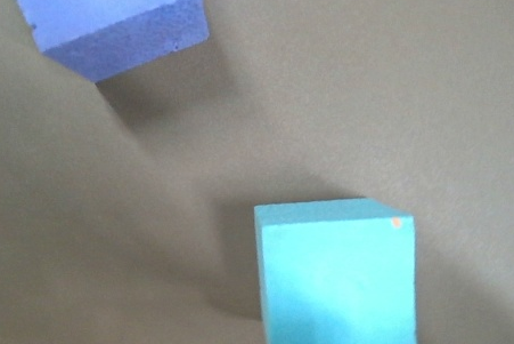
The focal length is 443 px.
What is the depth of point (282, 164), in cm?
21.9
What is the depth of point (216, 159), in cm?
21.7
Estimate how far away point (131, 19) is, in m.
0.15
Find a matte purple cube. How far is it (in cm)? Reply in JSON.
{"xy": [106, 1], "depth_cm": 14.5}
